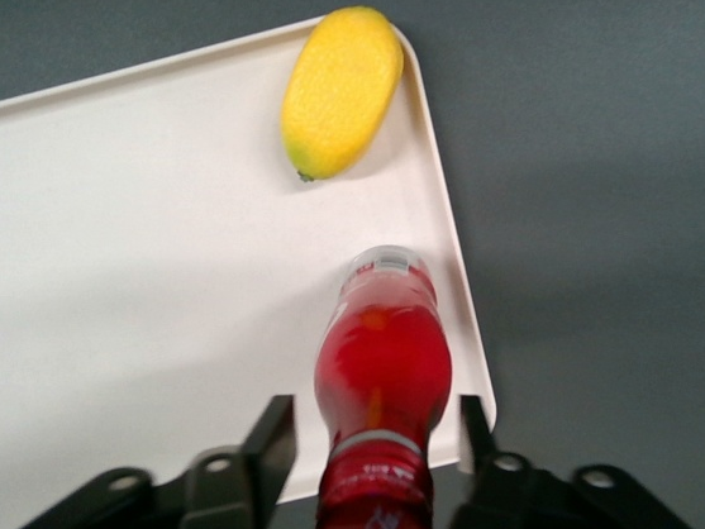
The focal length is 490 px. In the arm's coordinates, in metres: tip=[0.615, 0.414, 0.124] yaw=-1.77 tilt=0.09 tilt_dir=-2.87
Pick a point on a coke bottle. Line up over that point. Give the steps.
Coke bottle: pixel (381, 382)
Where the gripper would land: (370, 418)
Gap right in the picture ~ 0.005 m
Gap up in the picture ~ 0.011 m
Picture right, in the arm's axes = (cos(yaw), sin(yaw)) = (cos(-1.77), sin(-1.77)) = (-0.198, -0.980)
Picture up, in the arm's axes = (-sin(yaw), cos(yaw)) = (0.980, -0.198)
Move = gap right * picture right + gap up * picture up = 0.005 * (-0.198, -0.980) + 0.011 * (0.980, -0.198) = (0.010, -0.007) m
New position = tip + move = (0.615, 0.414) + (0.010, -0.007) = (0.625, 0.407) m
Length of the move = sqrt(0.010**2 + (-0.007)**2) = 0.012 m
Lined up already (within 0.02 m)? 0.012 < 0.02, so yes
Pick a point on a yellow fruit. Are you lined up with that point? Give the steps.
Yellow fruit: pixel (342, 91)
Where the gripper would land: (370, 418)
Gap right in the picture ~ -0.011 m
Gap up in the picture ~ 0.110 m
Picture right, in the arm's axes = (cos(yaw), sin(yaw)) = (cos(-1.77), sin(-1.77)) = (-0.198, -0.980)
Picture up, in the arm's axes = (-sin(yaw), cos(yaw)) = (0.980, -0.198)
Move = gap right * picture right + gap up * picture up = -0.011 * (-0.198, -0.980) + 0.110 * (0.980, -0.198) = (0.110, -0.011) m
New position = tip + move = (0.615, 0.414) + (0.110, -0.011) = (0.725, 0.403) m
Length of the move = sqrt(0.110**2 + (-0.011)**2) = 0.111 m
Lined up (within 0.02 m)? 0.111 >= 0.02, so no
